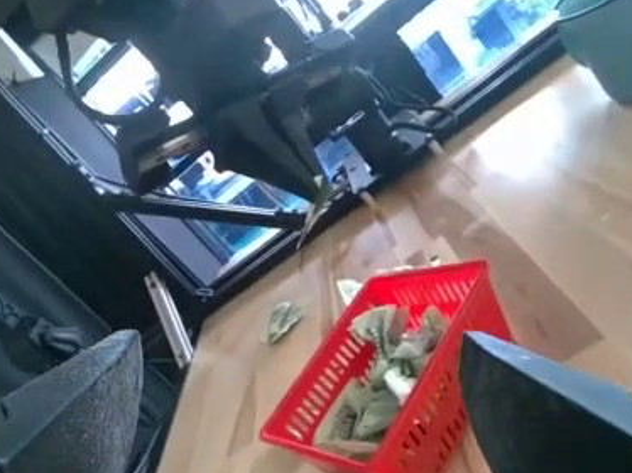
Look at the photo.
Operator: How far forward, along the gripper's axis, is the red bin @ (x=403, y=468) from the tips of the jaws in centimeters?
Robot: The forward offset of the red bin @ (x=403, y=468) from the gripper's fingertips along the gripper's axis is 13.6cm.
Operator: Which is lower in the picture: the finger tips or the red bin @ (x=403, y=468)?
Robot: In the picture, the red bin @ (x=403, y=468) appears lower than the finger tips.
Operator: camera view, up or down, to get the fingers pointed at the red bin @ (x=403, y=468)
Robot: To point straight at the red bin @ (x=403, y=468), the robot's hand shifts in its camera picture down.
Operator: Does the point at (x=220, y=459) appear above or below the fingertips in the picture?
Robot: The point at (x=220, y=459) appears below the fingertips in the picture.
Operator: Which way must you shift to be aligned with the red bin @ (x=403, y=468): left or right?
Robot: In the photo, the red bin @ (x=403, y=468) is found to the right of the gripper.
